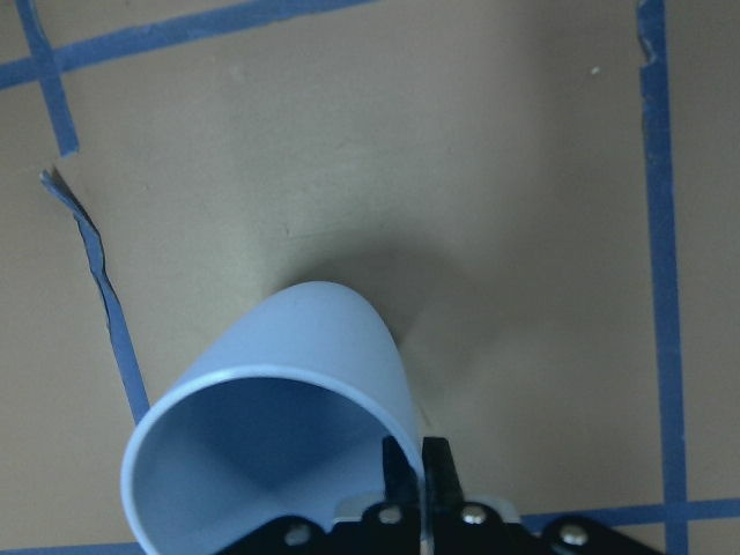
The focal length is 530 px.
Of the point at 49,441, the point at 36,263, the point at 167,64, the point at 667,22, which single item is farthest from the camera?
the point at 49,441

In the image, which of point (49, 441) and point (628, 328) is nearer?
point (628, 328)

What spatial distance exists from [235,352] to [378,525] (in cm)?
6.1

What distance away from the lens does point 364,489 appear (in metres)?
0.187

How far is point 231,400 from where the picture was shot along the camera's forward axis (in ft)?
0.666

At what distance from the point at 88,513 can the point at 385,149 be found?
24.4 centimetres

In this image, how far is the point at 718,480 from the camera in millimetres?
240

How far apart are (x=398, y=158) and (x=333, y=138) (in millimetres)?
28

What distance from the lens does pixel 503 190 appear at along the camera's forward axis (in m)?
0.220

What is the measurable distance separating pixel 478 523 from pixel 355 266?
0.138 meters

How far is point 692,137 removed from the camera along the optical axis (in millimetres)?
207

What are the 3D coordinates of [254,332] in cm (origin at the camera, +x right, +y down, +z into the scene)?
(-3.6, 1.7, 16.2)

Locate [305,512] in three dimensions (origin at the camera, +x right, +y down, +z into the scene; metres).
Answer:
(-0.024, 0.081, 0.182)

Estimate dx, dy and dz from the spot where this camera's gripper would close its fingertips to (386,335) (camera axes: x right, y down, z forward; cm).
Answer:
(-0.7, -3.5, 5.1)

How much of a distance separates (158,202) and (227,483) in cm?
12.5

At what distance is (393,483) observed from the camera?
130mm

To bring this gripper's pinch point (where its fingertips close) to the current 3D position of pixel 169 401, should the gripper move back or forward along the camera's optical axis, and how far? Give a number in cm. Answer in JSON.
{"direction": "back", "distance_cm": 2.5}

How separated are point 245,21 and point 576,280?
0.172 meters

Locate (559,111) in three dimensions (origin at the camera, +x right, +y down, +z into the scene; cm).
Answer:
(7.2, -6.5, 21.0)

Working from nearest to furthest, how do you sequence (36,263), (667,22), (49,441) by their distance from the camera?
(667,22) < (36,263) < (49,441)

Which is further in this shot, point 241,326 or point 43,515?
point 43,515

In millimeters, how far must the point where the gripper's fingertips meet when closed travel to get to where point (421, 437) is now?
92

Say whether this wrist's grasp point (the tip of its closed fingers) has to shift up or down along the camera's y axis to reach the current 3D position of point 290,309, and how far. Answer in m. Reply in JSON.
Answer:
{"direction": "up", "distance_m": 0.047}

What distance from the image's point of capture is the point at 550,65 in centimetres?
20.7

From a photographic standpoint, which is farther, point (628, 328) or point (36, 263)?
point (36, 263)

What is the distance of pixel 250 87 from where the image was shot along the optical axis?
0.220m

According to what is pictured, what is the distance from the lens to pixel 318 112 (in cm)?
22.0
